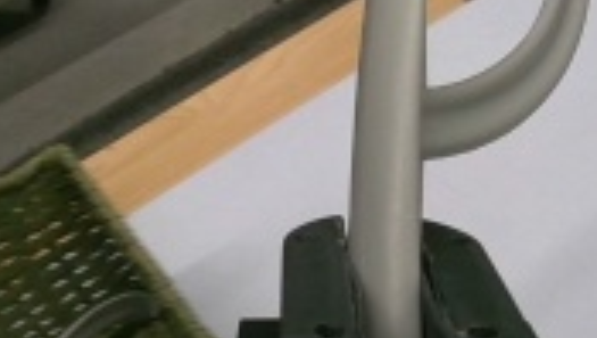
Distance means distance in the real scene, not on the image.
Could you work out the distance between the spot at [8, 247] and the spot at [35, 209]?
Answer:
about 2.4 cm
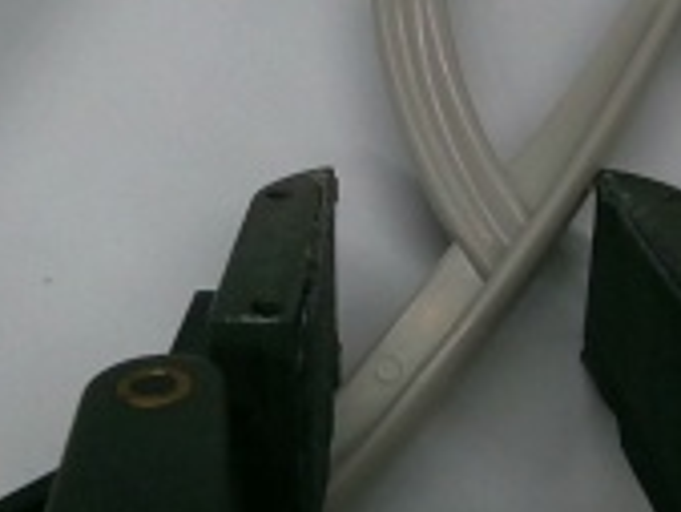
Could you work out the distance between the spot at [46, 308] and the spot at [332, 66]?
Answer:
about 5.0 cm
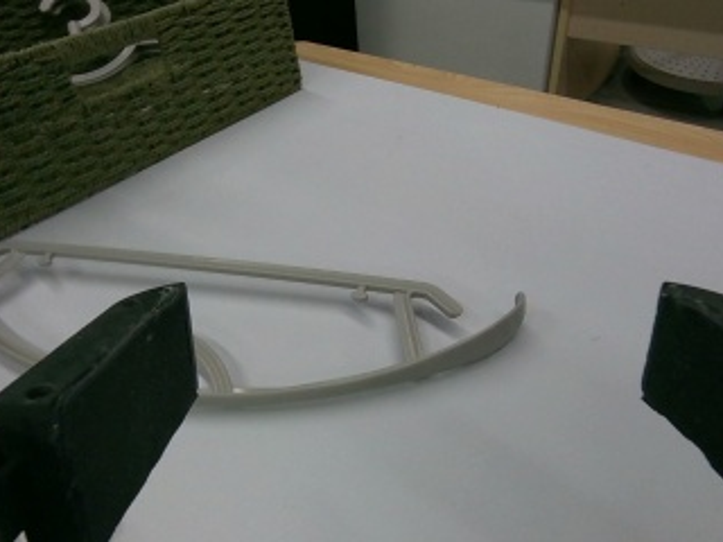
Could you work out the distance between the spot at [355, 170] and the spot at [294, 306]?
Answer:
about 15.9 cm
